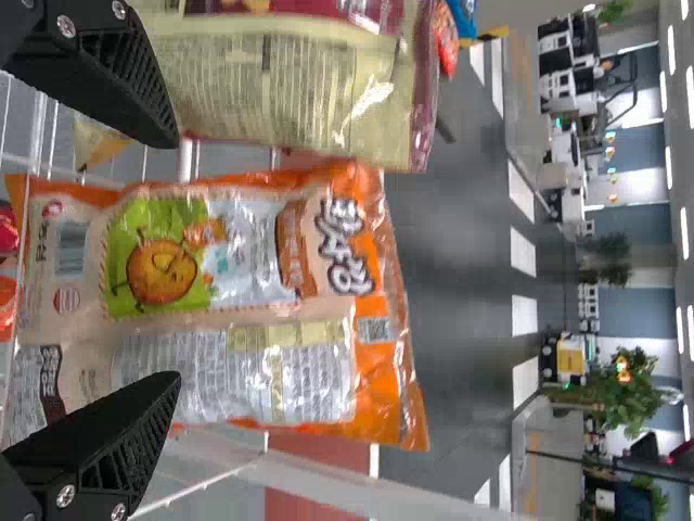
**Please tell me the depth of the orange bag near x=218, y=245 as seen from the camera. (in millimetres) Number only.**
220

